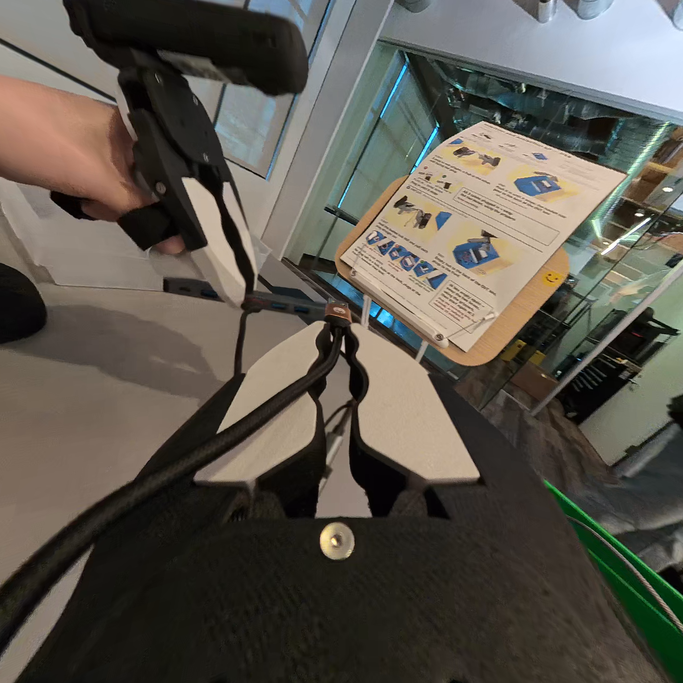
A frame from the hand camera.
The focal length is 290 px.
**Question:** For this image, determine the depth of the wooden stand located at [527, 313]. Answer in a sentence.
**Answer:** Measured from the camera, the wooden stand located at [527, 313] is 43 centimetres away.

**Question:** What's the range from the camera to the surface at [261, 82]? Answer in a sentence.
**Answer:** Relative to the camera, the surface at [261, 82] sits at a depth of 17 centimetres.

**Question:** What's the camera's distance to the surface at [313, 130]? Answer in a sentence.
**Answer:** The image puts the surface at [313, 130] at a depth of 313 centimetres.

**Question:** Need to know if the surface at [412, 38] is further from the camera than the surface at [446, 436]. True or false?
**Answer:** True.

